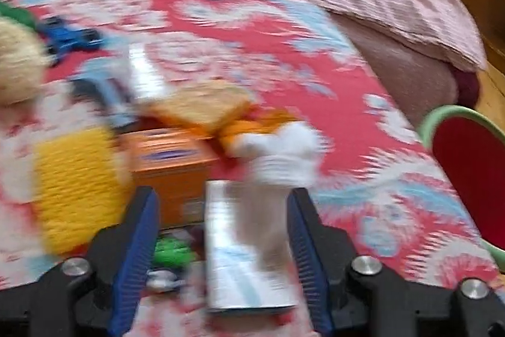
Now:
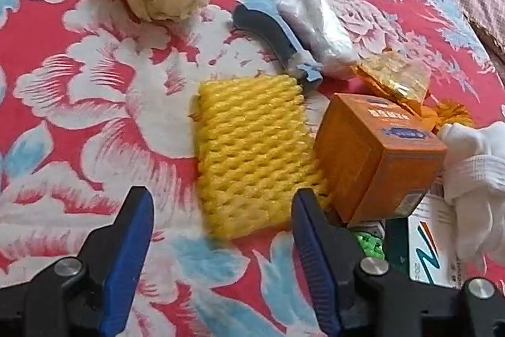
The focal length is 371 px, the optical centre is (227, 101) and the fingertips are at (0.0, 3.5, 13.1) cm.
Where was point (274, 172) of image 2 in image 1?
[88, 202]
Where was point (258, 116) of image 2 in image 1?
[75, 162]
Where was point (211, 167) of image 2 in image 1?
[42, 205]
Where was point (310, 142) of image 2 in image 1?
[117, 175]
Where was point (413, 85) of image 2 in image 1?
[210, 109]
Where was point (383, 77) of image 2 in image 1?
[177, 110]
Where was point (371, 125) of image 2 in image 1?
[137, 154]
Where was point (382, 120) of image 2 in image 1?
[150, 148]
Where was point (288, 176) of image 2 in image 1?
[98, 202]
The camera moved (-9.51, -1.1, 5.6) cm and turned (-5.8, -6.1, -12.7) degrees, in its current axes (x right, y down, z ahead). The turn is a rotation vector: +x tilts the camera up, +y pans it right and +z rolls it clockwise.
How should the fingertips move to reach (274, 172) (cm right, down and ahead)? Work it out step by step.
Match in image 1: (88, 202)
Lens distortion: too large to triangulate
Estimated depth ≈ 16.9 cm
Right of the camera = (x − centre x) × depth / focal length = (274 − 227) × 16.9 / 371 = 2.1 cm
Down from the camera = (y − centre y) × depth / focal length = (172 − 101) × 16.9 / 371 = 3.2 cm
Offset = (right, down, depth) − fingertips = (2.1, 3.2, 16.9) − (0.0, 3.5, 13.1) = (2.1, -0.3, 3.8) cm
Would closing now pinch that exact spot? no
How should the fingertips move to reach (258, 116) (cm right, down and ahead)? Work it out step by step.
Match in image 1: (75, 162)
Lens distortion: too large to triangulate
Estimated depth ≈ 18.3 cm
Right of the camera = (x − centre x) × depth / focal length = (258 − 227) × 18.3 / 371 = 1.5 cm
Down from the camera = (y − centre y) × depth / focal length = (116 − 101) × 18.3 / 371 = 0.7 cm
Offset = (right, down, depth) − fingertips = (1.5, 0.7, 18.3) − (0.0, 3.5, 13.1) = (1.5, -2.8, 5.2) cm
Would closing now pinch that exact spot? no
